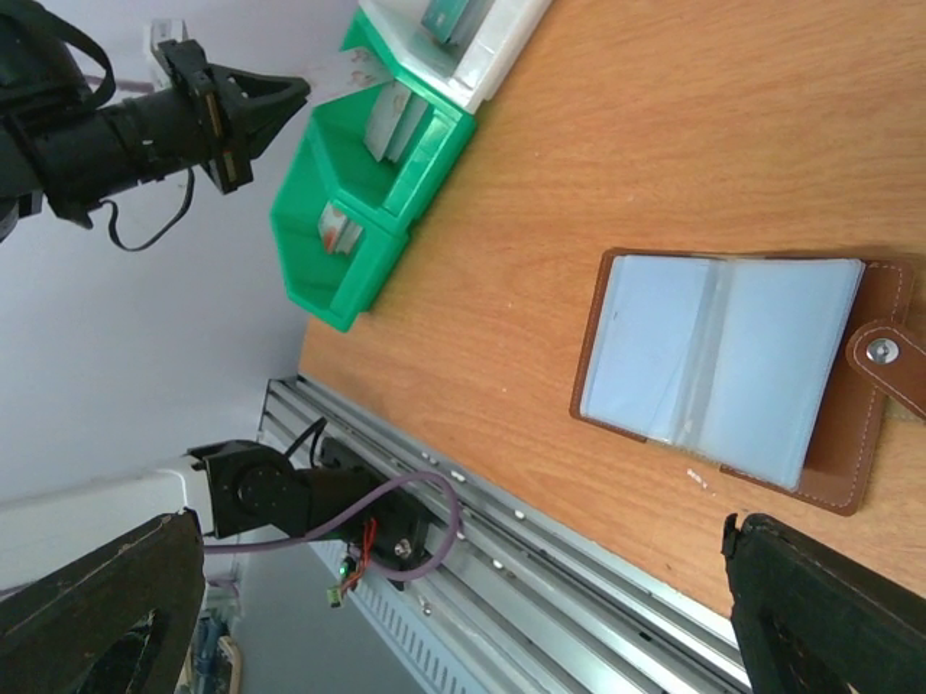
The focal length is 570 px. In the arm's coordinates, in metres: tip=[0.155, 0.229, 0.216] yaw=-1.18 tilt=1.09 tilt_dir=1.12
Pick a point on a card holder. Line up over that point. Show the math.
Card holder: pixel (841, 451)
Where the gripper would land: (887, 519)
Gap right in the picture ≈ -0.008 m
Gap up in the picture ≈ 0.026 m
Picture right, in the arm's axes = (cos(yaw), sin(yaw)) = (cos(-1.18), sin(-1.18)) = (0.381, -0.925)
Picture up, in the arm's axes = (-sin(yaw), cos(yaw)) = (0.925, 0.381)
Move = gap right * picture right + gap up * picture up = -0.008 * (0.381, -0.925) + 0.026 * (0.925, 0.381) = (0.021, 0.017) m
Goal = tip + move = (0.155, 0.229) + (0.021, 0.017) = (0.176, 0.246) m
Distance to move = sqrt(0.021^2 + 0.017^2) = 0.027 m
Lined up to begin with (within 0.02 m)? 0.027 >= 0.02, so no
